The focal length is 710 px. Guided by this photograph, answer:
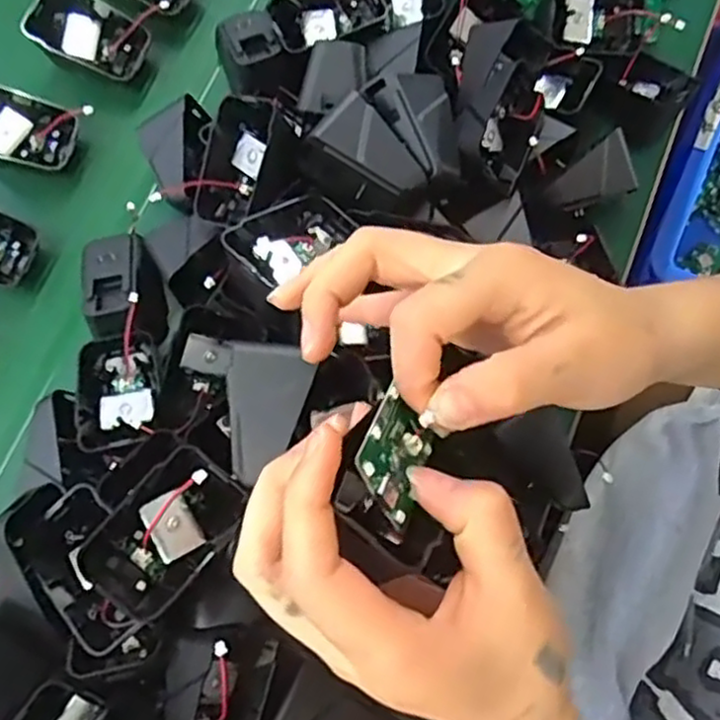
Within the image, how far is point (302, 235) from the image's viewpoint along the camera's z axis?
37.3cm

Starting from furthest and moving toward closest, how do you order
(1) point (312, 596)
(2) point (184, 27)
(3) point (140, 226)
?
(2) point (184, 27) > (3) point (140, 226) > (1) point (312, 596)

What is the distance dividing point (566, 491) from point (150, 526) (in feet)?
0.703

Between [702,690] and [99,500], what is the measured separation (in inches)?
10.32

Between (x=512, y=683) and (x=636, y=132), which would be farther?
(x=636, y=132)

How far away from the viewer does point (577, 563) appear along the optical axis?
45.0cm

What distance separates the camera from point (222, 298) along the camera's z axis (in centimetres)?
35.4

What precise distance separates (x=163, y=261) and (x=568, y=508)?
26.2 cm

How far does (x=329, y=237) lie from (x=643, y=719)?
26.9cm

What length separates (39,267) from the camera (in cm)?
45.2

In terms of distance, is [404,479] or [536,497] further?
[536,497]

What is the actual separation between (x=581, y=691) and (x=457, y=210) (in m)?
0.284

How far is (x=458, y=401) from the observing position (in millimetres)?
234

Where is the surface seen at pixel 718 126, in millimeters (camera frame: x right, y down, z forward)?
(309, -201, 596)

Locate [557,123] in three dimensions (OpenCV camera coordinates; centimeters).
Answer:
(12.0, -14.3, 42.3)

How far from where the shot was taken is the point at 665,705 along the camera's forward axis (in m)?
0.280

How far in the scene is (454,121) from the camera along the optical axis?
0.397 meters

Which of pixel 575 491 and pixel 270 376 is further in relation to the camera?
pixel 575 491

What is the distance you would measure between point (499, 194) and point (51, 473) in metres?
0.285

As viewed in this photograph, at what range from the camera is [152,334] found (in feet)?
1.402

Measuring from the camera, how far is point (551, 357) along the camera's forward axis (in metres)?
0.234

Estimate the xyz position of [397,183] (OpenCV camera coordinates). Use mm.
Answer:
(20, -95, 378)

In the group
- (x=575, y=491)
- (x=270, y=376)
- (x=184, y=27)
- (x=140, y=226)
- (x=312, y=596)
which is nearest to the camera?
(x=312, y=596)
